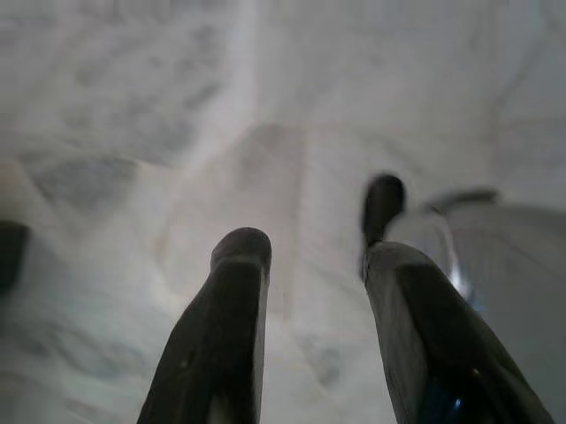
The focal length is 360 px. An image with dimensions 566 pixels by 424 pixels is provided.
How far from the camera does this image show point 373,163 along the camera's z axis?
642 mm

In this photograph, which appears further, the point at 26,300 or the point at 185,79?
the point at 26,300

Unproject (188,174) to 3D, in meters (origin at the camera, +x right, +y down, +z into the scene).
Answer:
(-0.183, -0.074, 0.678)

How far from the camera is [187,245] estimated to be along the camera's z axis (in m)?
0.703

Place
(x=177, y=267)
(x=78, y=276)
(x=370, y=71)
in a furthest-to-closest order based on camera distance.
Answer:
(x=78, y=276), (x=177, y=267), (x=370, y=71)

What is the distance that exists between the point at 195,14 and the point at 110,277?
57.8 cm

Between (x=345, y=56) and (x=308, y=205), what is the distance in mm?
272

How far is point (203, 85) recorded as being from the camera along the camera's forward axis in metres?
0.658

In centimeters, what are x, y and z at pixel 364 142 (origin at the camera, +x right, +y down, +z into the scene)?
(14.0, -12.6, 64.0)

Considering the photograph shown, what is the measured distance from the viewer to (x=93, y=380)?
33.42 inches

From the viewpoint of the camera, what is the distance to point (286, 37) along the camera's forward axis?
63.8 cm

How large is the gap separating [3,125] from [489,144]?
1.085 metres

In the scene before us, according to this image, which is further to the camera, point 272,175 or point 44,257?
point 44,257

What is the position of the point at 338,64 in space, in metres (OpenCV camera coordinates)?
(0.093, -0.265, 0.635)

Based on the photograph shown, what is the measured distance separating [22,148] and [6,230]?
20.2 cm

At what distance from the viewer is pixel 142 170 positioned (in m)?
0.700

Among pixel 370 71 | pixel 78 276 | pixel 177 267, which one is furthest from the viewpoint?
pixel 78 276

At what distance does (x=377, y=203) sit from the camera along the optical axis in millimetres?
637

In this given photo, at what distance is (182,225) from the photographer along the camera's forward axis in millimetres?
698

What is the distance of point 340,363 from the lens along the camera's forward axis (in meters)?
0.680

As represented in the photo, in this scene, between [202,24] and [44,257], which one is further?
[44,257]

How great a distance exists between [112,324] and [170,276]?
22.4cm

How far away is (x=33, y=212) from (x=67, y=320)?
269 mm
